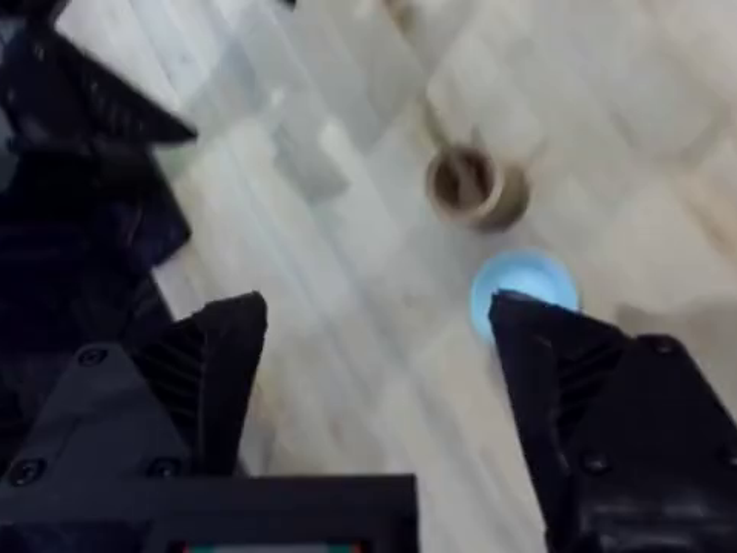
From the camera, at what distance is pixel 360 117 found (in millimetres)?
489

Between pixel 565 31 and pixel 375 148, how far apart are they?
17.3 centimetres

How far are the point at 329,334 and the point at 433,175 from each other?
184 millimetres

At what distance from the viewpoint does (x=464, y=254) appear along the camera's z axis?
451 millimetres

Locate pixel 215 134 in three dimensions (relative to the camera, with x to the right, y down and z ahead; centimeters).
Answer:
(-15.2, -14.2, 56.0)

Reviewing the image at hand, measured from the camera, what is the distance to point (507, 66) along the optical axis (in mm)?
434

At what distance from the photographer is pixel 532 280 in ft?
1.388

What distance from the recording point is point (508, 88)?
0.433 metres

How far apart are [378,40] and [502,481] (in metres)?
0.379

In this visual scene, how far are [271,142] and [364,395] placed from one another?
0.823ft

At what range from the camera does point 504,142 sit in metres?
0.435

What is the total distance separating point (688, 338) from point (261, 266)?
1.185 feet

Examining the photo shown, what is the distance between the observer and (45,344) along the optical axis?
53.64 inches

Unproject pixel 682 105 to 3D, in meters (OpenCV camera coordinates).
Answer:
(0.216, -0.118, 0.382)

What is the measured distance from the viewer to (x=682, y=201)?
0.383m

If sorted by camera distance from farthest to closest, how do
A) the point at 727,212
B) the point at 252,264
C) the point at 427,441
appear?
the point at 252,264 → the point at 427,441 → the point at 727,212

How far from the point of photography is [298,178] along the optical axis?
51.8 centimetres

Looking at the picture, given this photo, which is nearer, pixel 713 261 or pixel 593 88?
pixel 713 261

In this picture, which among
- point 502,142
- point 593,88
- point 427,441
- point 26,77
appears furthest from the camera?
point 427,441

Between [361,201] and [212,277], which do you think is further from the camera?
[212,277]

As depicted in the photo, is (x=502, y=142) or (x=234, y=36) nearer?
(x=502, y=142)

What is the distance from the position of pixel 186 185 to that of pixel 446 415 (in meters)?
0.345

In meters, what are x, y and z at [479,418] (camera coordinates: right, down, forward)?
(0.089, 0.114, 0.450)
